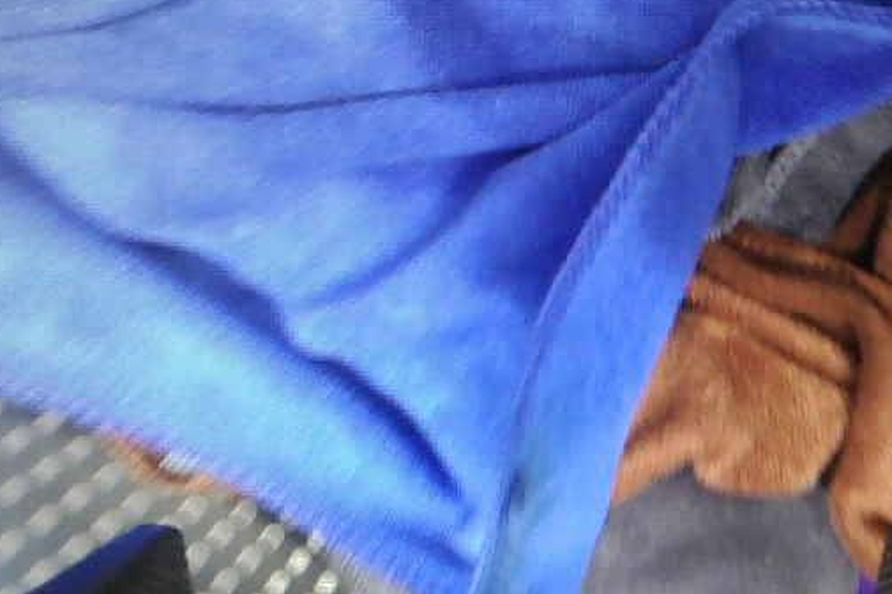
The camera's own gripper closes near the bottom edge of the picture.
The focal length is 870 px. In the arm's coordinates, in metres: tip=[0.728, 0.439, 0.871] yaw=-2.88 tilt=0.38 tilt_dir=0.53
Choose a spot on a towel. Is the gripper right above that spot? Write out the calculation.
Towel: pixel (325, 239)
Where the gripper would land: (663, 354)
Offset right in the image ≈ -0.069 m
Offset up in the image ≈ 0.023 m
Image right, in the arm's axes = (cos(yaw), sin(yaw)) = (cos(-2.88), sin(-2.88)) = (-0.966, -0.259)
Image up, in the arm's axes = (-sin(yaw), cos(yaw)) = (0.259, -0.966)
Move = offset right · image right + offset up · image up = -0.069 · (-0.966, -0.259) + 0.023 · (0.259, -0.966) = (0.073, -0.004) m
Goal = tip + move = (0.728, 0.439) + (0.073, -0.004) = (0.801, 0.435) m
Length of the move = √(0.073² + (-0.004)²) = 0.073 m
Lined up (within 0.02 m)? 0.073 ≥ 0.02, so no
